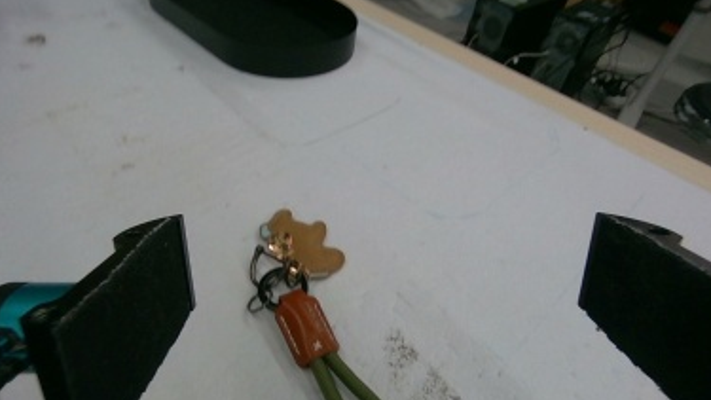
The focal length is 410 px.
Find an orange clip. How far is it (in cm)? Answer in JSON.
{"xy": [304, 323], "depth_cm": 20.4}
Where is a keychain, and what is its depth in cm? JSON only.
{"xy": [309, 260], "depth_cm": 24.2}
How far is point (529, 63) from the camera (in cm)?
160.2
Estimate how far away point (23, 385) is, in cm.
18.7
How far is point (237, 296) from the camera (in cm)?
22.7
